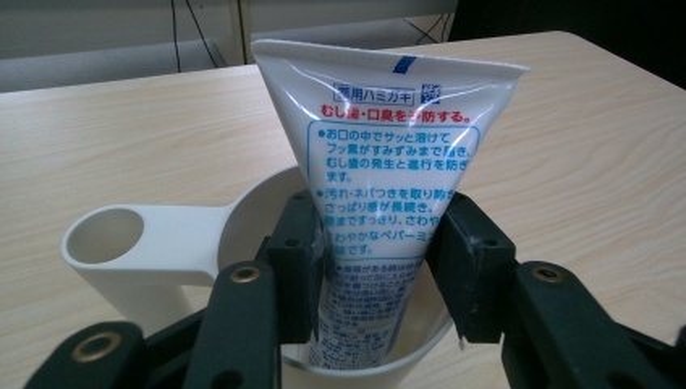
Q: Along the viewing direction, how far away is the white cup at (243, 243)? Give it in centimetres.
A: Looks like 10.1 cm.
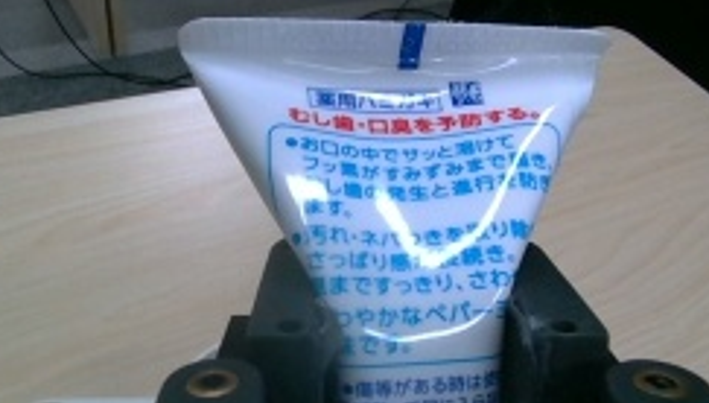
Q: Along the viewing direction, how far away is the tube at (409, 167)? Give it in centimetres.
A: Looks like 8.6 cm.
